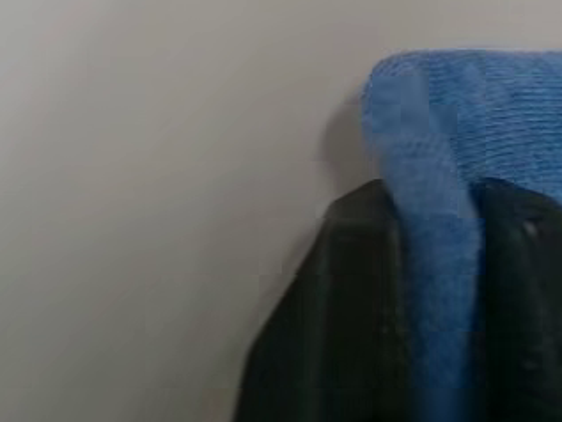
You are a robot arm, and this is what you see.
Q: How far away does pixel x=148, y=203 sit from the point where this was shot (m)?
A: The camera is 0.099 m from pixel x=148, y=203.
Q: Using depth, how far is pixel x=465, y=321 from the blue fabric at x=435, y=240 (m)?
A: That's roughly 0.009 m.
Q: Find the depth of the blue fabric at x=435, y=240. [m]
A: 0.076 m from the camera.
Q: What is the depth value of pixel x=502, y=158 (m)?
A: I'd estimate 0.097 m.
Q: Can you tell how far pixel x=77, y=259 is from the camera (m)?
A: 0.095 m or so.
